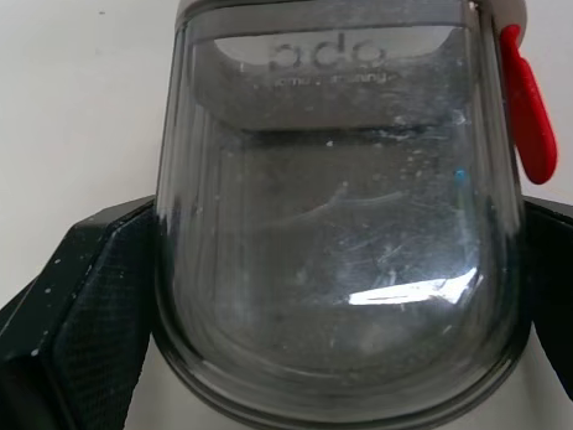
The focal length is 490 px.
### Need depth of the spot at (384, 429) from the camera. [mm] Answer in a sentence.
The spot at (384, 429) lies at roughly 75 mm from the camera.

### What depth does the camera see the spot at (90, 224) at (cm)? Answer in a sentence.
From where the picture was taken, the spot at (90, 224) is about 7.7 cm away.

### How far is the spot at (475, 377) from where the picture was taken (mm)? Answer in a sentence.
The distance between the lens and the spot at (475, 377) is 75 mm.

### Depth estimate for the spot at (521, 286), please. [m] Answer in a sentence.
In camera coordinates, the spot at (521, 286) has a depth of 0.078 m.

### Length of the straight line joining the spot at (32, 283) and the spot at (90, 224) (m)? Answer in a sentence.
The real-world distance between the spot at (32, 283) and the spot at (90, 224) is approximately 0.014 m.

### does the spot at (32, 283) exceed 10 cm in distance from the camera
no

